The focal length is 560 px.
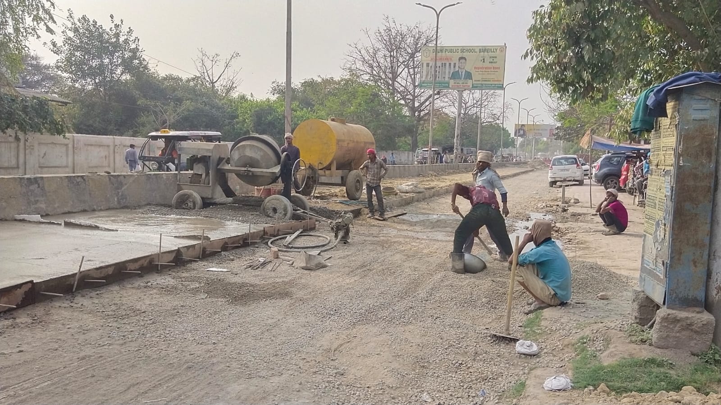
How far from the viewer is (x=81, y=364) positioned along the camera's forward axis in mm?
3941

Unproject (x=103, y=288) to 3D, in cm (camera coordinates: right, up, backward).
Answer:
(-269, -90, -587)

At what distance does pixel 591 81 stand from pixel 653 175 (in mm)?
3961

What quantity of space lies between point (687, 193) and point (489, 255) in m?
4.43

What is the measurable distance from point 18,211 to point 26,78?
42944mm

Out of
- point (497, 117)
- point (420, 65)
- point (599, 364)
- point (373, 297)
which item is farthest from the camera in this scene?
point (497, 117)

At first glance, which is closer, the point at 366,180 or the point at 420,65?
the point at 366,180

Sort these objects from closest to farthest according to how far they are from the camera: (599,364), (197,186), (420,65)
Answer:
1. (599,364)
2. (197,186)
3. (420,65)

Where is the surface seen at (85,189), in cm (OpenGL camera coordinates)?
(-521, 25, -1062)

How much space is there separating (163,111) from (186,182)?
81.5 ft

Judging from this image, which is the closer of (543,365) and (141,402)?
(141,402)

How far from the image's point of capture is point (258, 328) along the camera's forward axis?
4934 millimetres

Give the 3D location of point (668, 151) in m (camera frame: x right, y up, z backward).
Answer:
(2.40, 0.40, -4.36)

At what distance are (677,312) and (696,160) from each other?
3.73 feet

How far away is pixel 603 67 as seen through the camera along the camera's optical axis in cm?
811

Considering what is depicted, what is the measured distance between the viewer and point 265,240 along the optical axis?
9203mm

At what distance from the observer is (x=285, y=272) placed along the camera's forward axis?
7152 millimetres

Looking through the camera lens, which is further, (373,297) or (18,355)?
(373,297)

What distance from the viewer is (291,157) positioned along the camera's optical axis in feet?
36.6

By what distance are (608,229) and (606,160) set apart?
44.1 ft

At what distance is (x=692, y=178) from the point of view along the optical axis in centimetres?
417

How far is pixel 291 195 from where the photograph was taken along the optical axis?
11.9m

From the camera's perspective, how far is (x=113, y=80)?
34406 millimetres
